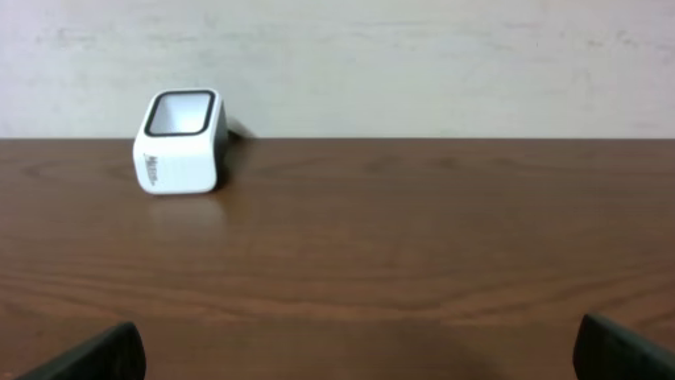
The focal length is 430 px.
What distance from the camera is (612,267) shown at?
0.350m

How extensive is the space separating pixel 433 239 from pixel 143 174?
0.316 meters

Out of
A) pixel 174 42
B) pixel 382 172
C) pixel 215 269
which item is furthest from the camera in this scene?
pixel 174 42

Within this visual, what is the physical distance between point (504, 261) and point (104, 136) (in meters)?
0.580

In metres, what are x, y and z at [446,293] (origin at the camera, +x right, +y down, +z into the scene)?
(0.086, 0.082, 0.333)

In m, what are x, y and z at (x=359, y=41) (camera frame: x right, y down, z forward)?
(0.029, -0.189, 0.551)

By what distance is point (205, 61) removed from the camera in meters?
0.578

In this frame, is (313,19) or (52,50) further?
(52,50)

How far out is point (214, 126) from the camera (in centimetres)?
48.3

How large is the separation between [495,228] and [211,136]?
0.310 m

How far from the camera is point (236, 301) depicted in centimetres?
33.7

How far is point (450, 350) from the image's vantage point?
0.286 metres

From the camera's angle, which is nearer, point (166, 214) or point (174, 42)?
point (166, 214)

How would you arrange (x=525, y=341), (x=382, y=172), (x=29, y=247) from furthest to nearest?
1. (x=382, y=172)
2. (x=29, y=247)
3. (x=525, y=341)

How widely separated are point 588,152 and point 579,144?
2.5cm

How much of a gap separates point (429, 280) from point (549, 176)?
0.797 feet

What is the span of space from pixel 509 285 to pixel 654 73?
1.353 ft

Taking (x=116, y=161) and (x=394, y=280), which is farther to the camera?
(x=116, y=161)

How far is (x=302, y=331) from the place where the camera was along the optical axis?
30.6 centimetres

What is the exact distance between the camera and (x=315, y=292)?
34.1 centimetres

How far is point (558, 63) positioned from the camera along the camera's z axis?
54.6 centimetres

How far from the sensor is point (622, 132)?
0.582 metres

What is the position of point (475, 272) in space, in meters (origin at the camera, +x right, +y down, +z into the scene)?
(0.116, 0.069, 0.353)
